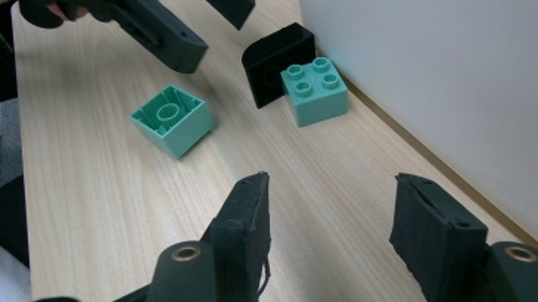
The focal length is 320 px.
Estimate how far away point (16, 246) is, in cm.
22.9
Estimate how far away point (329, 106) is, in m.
0.185
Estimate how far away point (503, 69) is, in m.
0.103
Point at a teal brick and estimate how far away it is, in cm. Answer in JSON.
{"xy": [173, 120], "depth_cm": 17.8}
